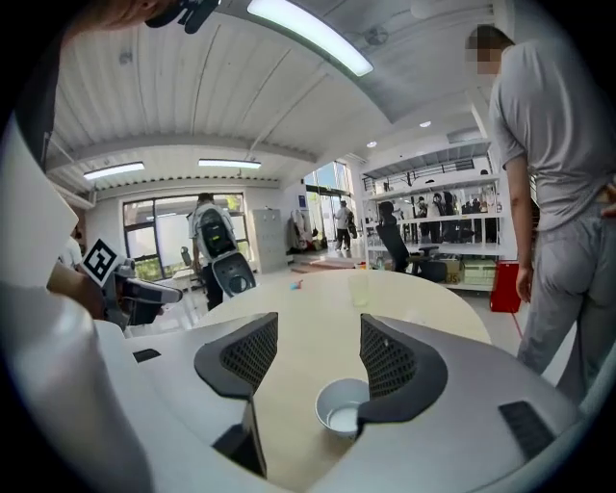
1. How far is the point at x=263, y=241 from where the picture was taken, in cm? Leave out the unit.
391.0
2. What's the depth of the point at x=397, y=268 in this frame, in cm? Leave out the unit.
142.7
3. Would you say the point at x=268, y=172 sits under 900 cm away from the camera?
Yes.
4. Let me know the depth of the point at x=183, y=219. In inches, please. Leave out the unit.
120.5
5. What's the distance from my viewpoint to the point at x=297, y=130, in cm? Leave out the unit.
217.4
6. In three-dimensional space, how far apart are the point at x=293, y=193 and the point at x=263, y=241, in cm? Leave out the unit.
220.7
